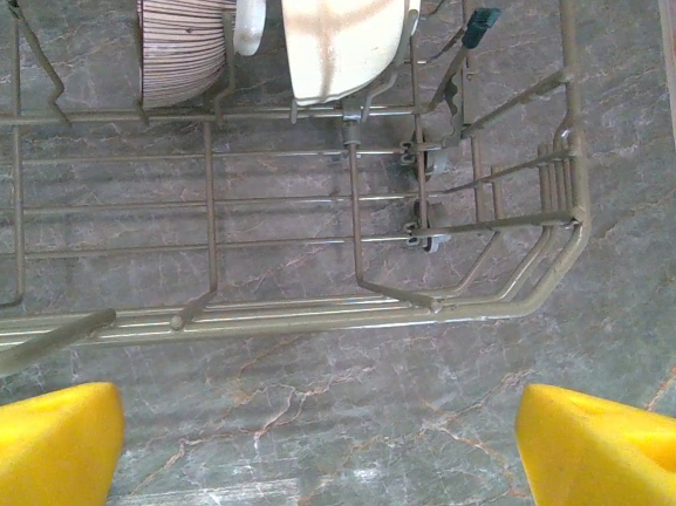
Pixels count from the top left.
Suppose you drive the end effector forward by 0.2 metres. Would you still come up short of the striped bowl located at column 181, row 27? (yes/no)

No.

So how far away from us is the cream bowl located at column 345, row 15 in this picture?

0.192 metres.

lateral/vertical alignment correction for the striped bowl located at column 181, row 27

Left: 0.059 metres / up: 0.067 metres.

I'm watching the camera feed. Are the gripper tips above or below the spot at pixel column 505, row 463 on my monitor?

Above.

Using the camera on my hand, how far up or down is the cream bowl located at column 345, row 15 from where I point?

Up: 0.071 metres.

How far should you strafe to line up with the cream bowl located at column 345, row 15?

Right: 0.010 metres.

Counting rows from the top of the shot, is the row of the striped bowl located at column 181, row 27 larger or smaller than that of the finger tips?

Smaller.

